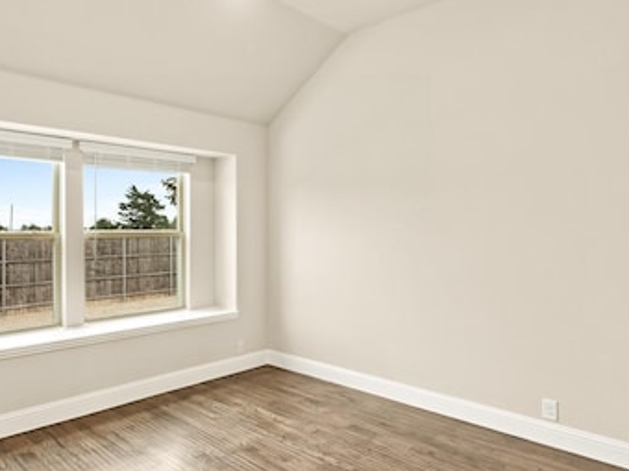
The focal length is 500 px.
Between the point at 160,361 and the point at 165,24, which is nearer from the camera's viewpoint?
the point at 165,24

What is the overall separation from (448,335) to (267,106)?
2637 mm

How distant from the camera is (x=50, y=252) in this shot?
148 inches

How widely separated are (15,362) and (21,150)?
152 cm

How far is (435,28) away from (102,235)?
312cm

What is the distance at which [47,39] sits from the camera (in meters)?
3.04

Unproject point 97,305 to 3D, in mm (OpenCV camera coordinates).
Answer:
(-1871, 600, 4054)

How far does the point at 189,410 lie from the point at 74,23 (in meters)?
2.86

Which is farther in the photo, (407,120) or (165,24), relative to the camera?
(407,120)

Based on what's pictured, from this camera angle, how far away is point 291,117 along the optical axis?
483 cm

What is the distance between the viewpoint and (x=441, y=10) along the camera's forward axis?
12.4 ft

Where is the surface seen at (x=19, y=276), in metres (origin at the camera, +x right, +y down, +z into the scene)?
(-2.27, 0.31, 3.56)

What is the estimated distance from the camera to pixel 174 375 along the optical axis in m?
4.17

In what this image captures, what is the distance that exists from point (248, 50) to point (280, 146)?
1.14 m

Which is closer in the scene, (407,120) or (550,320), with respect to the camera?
(550,320)

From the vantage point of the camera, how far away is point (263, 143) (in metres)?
5.04

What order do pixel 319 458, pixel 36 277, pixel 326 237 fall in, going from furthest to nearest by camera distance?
1. pixel 326 237
2. pixel 36 277
3. pixel 319 458

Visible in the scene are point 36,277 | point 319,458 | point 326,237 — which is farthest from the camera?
point 326,237

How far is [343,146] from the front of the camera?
14.5ft

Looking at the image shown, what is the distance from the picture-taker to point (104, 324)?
157 inches

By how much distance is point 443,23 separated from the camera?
3781mm

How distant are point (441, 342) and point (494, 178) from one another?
4.12 feet

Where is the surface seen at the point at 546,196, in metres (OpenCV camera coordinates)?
(1.45, -0.25, 3.38)
